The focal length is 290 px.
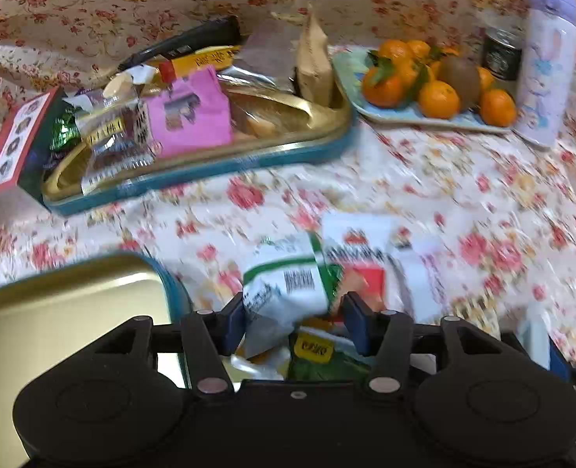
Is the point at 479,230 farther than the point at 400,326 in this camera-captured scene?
Yes

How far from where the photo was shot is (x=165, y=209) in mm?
211

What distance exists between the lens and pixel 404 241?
18.3cm

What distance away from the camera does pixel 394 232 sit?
7.41 inches

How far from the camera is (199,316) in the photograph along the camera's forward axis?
0.314 feet

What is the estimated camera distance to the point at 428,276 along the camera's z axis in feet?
0.539

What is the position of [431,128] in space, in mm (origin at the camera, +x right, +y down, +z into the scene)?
(129, -96, 229)

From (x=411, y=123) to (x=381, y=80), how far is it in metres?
0.047

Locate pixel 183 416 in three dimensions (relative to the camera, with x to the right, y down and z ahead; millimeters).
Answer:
(-22, 38, 49)

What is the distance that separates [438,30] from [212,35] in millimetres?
260

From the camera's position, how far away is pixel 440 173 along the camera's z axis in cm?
21.3

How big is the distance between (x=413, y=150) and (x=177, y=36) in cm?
26.3

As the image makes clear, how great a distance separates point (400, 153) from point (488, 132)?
0.110 m

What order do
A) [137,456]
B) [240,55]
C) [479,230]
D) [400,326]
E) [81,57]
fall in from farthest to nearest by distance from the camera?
[81,57]
[240,55]
[479,230]
[400,326]
[137,456]

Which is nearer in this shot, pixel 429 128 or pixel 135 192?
pixel 135 192

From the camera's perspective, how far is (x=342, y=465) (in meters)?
0.039

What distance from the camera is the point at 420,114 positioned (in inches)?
9.15

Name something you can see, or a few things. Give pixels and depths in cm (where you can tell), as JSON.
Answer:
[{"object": "dark can", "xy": [500, 54], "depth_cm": 21.4}, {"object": "green-and-white packet", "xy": [285, 285], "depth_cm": 13.5}, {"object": "red box", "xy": [11, 141]}, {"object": "kiwi", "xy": [459, 80], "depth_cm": 21.7}, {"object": "lilac bottle", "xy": [543, 66]}, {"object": "pink packet", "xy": [187, 113], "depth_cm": 20.5}]
